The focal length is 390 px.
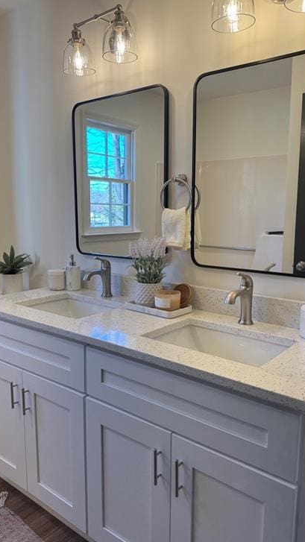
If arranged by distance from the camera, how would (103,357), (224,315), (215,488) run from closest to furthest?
1. (215,488)
2. (103,357)
3. (224,315)

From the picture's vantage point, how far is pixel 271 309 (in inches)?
59.1

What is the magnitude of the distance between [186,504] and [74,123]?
6.03 ft

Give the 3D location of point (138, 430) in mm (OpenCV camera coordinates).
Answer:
(-46, 516, 1261)

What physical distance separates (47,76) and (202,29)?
3.35 ft

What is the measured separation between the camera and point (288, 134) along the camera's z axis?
4.60 feet

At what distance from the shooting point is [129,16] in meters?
1.80

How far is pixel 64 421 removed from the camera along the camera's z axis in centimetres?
153

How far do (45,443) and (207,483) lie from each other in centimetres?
80

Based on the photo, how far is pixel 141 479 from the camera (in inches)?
50.5

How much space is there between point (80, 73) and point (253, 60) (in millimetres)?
838

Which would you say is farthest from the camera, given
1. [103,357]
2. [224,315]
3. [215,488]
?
[224,315]

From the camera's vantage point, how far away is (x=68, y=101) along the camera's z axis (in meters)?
2.13

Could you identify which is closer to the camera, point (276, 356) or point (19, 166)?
point (276, 356)

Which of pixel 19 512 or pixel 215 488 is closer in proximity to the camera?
pixel 215 488

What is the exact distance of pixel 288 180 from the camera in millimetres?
1421

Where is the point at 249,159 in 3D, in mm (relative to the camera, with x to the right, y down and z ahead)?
(375, -433, 1511)

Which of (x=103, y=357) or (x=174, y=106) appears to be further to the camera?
(x=174, y=106)

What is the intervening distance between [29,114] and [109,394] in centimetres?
178

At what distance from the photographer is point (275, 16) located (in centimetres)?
139

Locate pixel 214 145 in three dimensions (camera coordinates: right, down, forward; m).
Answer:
(0.25, -0.52, 1.60)

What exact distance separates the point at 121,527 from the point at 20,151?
2.08m

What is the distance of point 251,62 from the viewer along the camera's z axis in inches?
57.6
